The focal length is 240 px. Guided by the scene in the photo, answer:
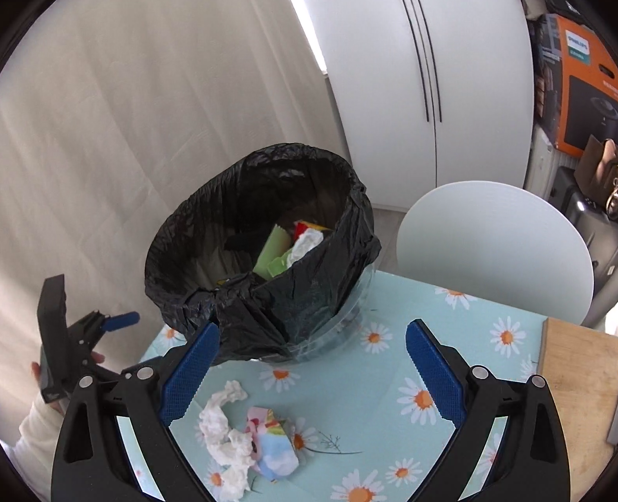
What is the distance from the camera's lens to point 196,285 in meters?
0.291

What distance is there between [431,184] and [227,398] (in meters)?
1.326

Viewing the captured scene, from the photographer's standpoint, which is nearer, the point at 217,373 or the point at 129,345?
the point at 217,373

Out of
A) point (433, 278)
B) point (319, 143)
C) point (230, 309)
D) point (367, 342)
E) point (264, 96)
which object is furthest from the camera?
point (319, 143)

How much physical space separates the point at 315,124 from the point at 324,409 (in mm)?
1093

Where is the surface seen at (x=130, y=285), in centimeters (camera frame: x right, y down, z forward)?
(-46.7, 8.8, 49.9)

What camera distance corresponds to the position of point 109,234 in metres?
0.434

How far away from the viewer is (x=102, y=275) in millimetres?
426

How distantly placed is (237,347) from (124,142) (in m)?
0.573

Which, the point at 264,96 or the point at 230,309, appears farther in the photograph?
the point at 264,96

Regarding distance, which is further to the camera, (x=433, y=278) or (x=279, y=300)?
(x=433, y=278)

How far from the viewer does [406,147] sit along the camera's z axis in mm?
1096

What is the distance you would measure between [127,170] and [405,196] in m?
1.367

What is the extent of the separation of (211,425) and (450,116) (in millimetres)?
1294

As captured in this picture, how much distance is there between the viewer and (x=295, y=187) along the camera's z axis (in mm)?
335

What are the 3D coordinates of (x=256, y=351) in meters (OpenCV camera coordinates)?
(-0.040, 0.076, 0.169)

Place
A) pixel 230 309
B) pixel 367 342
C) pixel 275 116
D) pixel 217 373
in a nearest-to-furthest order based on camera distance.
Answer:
pixel 230 309 → pixel 367 342 → pixel 217 373 → pixel 275 116

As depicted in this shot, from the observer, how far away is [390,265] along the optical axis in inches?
48.57

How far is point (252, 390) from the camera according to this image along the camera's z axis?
0.277 meters

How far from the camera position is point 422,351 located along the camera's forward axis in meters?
0.088

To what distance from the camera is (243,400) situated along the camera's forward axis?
27.0 centimetres

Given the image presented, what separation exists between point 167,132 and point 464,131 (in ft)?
3.834

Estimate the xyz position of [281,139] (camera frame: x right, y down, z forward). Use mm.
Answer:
(-107, -432, 858)
